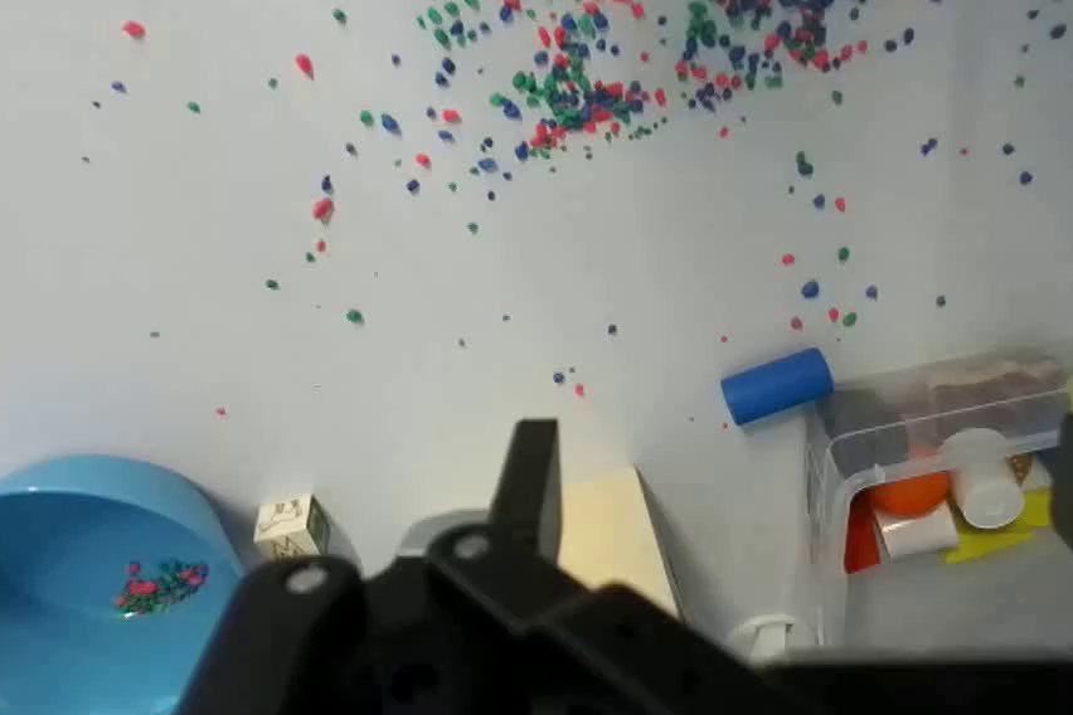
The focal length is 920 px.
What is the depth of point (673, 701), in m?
0.082
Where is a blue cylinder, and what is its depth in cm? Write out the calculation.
Pixel: (781, 384)
Opposite edges: (727, 403), (828, 368)
Span in the image = √((828 - 727)² + (403 - 368)²) = 107 px
True span ≈ 6.4 cm
Distance from the camera = focal length · true span / span in the image = 920 · 6.4 / 107 = 55.0 cm
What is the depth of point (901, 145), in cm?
49.9
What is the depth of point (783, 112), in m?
0.476
